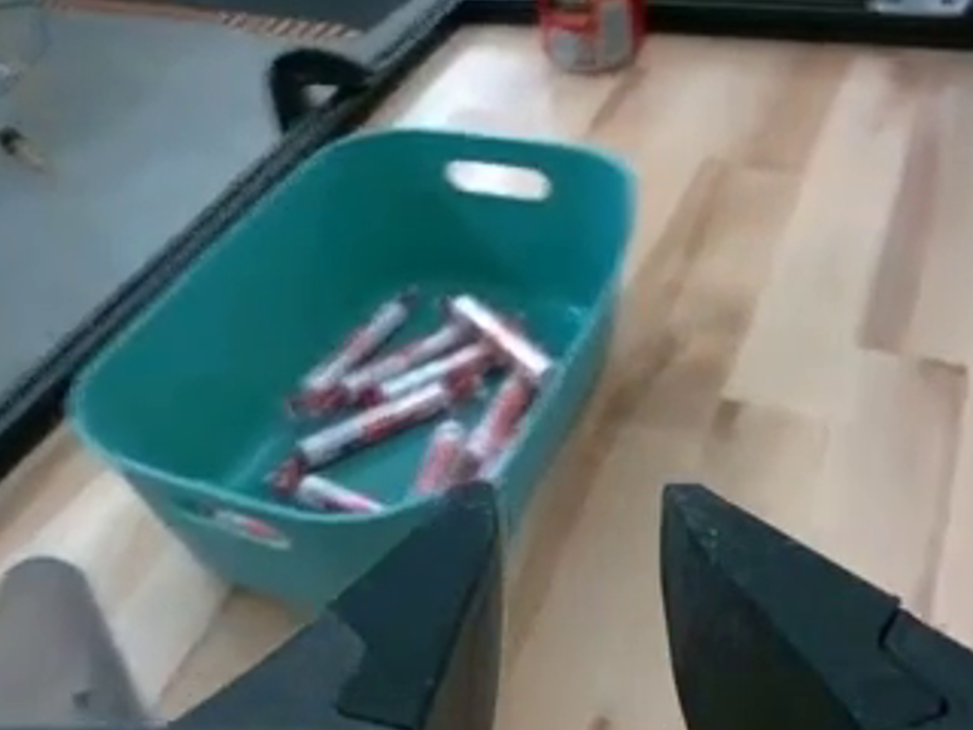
Operator: If the gripper were to line up with the teal bin at column 348, row 375, would it shift left or right?
A. left B. right
Robot: A
Operator: How far forward must the end effector still travel before its fingertips draw even with the teal bin at column 348, row 375?
A. 29 centimeters B. 16 centimeters
Robot: A
